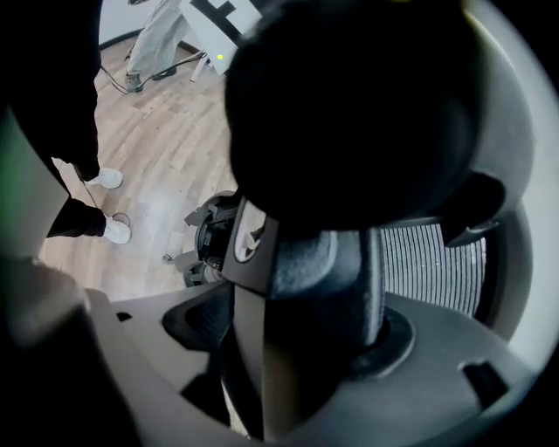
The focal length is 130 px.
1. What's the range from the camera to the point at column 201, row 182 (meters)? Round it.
Depth: 0.88 meters.
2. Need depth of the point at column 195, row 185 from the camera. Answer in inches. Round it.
The point at column 195, row 185 sits about 33 inches away.
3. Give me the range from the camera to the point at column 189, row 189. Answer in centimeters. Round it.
Its depth is about 81 centimeters.
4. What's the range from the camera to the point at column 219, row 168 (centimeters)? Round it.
100 centimeters, roughly.
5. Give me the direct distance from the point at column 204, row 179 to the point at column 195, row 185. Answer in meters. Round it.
Close to 0.09 meters.
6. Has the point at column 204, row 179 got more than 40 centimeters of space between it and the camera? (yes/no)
yes
